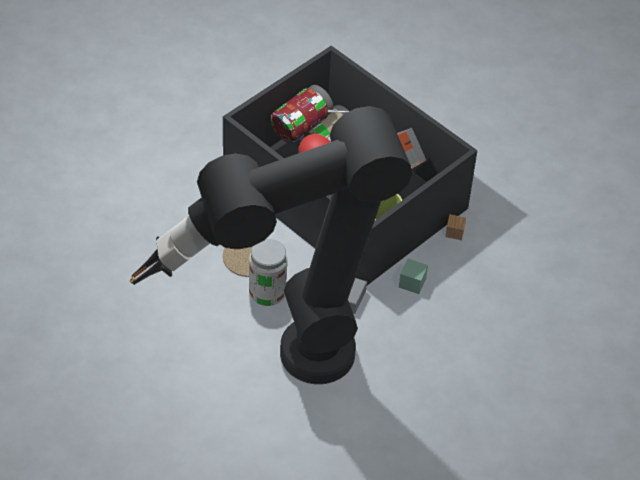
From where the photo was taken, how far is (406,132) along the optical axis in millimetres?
3284

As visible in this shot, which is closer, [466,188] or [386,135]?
[386,135]

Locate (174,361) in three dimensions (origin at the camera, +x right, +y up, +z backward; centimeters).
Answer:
(-26.8, -22.4, -310.3)

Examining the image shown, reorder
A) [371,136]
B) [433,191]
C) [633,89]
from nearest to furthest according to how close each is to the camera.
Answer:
[371,136]
[433,191]
[633,89]

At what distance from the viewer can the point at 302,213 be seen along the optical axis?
3254 mm

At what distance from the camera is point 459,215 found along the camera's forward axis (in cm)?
336.5

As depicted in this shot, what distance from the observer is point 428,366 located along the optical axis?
311.9cm

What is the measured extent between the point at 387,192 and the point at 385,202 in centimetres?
55.8

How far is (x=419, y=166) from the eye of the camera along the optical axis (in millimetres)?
3406

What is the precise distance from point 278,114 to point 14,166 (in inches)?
21.65

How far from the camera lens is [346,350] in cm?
309.2

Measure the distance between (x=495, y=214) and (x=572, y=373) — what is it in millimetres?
406

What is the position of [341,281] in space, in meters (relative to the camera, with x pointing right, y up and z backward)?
(0.037, -0.072, -2.909)

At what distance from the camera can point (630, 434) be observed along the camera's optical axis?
3.038 m

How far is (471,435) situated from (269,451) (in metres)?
0.364

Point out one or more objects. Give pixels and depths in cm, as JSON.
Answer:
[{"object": "block", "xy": [357, 294], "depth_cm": 318.3}]

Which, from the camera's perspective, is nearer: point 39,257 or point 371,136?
point 371,136

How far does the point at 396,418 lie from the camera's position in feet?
9.975
